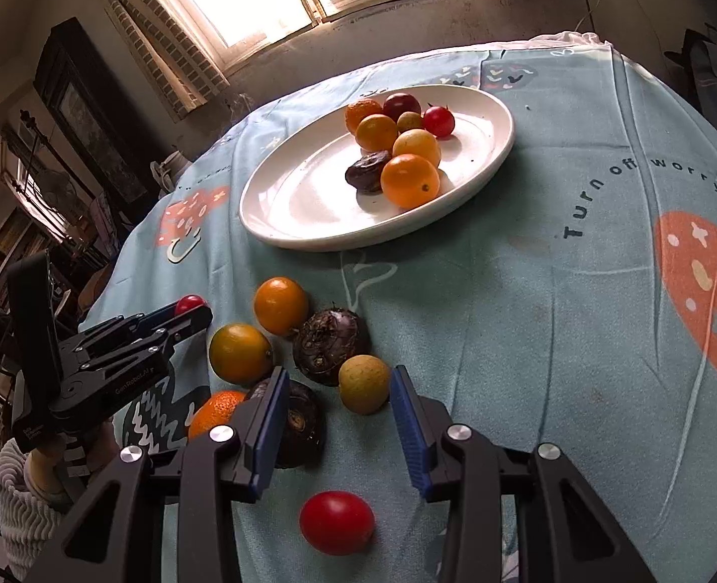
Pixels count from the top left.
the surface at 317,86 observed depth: 58 cm
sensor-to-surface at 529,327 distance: 13 cm
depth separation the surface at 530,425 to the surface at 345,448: 3 cm
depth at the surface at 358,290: 18 cm
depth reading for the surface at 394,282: 18 cm
